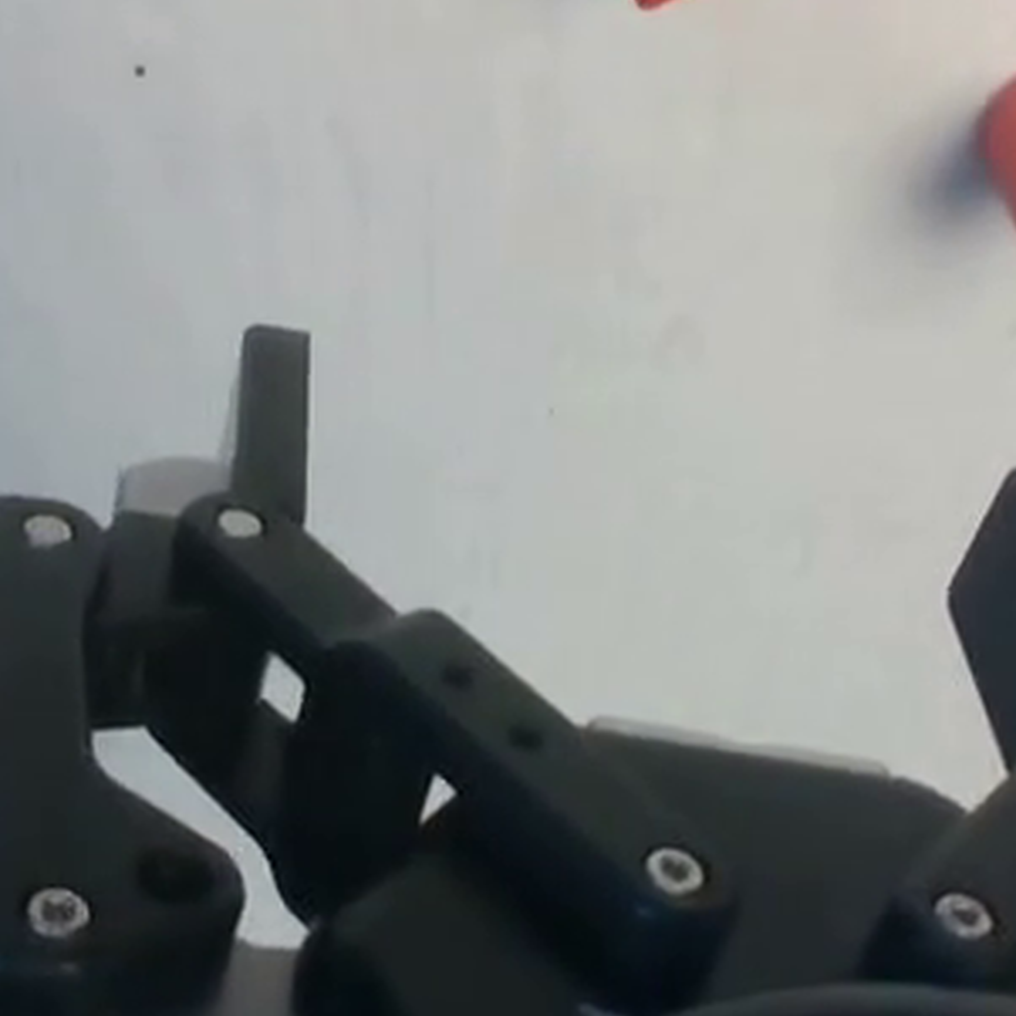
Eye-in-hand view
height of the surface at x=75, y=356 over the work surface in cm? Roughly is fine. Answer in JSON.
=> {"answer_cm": 0}
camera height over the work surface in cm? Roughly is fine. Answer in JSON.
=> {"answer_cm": 42}
